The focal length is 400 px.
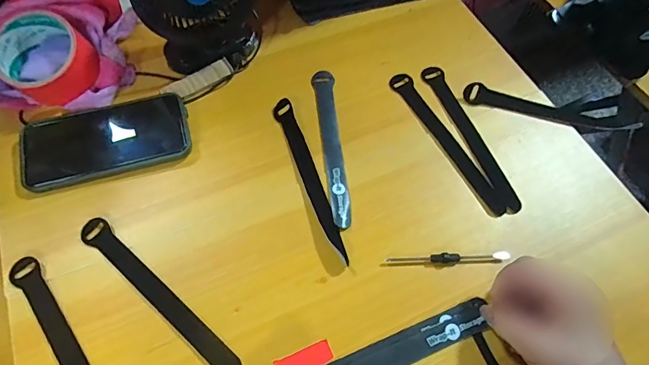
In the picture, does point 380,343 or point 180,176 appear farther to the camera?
point 180,176

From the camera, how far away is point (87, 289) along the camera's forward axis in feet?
1.182

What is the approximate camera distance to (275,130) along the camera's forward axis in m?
0.446

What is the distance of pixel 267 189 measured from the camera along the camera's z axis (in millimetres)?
416

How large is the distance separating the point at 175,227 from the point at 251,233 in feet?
0.240

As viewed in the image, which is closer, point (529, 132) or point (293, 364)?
point (293, 364)

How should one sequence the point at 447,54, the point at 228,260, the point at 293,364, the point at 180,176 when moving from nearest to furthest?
the point at 293,364
the point at 228,260
the point at 180,176
the point at 447,54

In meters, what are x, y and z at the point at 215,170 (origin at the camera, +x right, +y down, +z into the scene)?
(-0.114, -0.012, 0.425)

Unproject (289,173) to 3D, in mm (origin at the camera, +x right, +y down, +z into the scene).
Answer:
(-36, -9, 422)

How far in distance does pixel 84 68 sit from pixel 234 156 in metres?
0.185

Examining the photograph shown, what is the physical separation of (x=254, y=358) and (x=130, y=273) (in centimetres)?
13.7

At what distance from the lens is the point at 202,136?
442mm

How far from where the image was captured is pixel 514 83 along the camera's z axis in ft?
1.587

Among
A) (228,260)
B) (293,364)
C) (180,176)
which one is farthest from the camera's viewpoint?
(180,176)

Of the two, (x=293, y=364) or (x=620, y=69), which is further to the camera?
(x=620, y=69)

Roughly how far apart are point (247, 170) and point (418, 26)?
0.292m

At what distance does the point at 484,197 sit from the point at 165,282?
32.1 cm

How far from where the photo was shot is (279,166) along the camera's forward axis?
1.401 ft

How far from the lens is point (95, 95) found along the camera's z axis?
0.442m

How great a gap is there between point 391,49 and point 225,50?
0.661 ft

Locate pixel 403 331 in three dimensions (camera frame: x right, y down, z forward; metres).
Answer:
(0.069, 0.130, 0.355)

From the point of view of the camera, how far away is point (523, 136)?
449 mm

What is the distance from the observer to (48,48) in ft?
1.495
